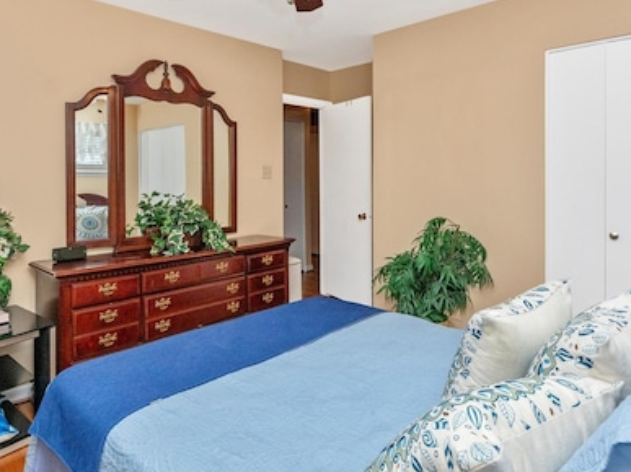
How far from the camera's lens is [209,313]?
332 cm

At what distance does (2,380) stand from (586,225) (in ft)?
10.6

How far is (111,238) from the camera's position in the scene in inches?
127

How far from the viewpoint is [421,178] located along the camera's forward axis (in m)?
3.74

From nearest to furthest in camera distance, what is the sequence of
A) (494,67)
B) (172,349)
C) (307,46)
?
(172,349), (494,67), (307,46)

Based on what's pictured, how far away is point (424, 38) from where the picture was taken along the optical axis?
3.54 metres

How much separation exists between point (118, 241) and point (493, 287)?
2.63m

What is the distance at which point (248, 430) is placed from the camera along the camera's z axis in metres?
1.33

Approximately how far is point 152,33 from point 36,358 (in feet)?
7.52

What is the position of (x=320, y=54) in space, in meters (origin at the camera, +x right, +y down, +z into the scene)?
(0.04, -1.77, 4.40)

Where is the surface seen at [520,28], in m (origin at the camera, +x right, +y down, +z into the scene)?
(1.36, -1.39, 3.07)

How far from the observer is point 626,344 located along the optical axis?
1075 mm

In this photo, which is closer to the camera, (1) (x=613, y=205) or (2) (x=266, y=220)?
(1) (x=613, y=205)

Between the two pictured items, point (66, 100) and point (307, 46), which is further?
point (307, 46)

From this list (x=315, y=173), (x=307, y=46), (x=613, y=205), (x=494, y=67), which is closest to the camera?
(x=613, y=205)

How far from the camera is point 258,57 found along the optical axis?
13.2 ft

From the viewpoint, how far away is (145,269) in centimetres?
295

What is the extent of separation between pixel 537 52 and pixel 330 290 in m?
2.81

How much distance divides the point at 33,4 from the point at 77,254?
1580 millimetres

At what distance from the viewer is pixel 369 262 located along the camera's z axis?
4.37 meters

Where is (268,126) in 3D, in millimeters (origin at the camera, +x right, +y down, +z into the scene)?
(-433, -1007, 4180)

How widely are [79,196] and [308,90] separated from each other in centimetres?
264

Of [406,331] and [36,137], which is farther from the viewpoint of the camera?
[36,137]
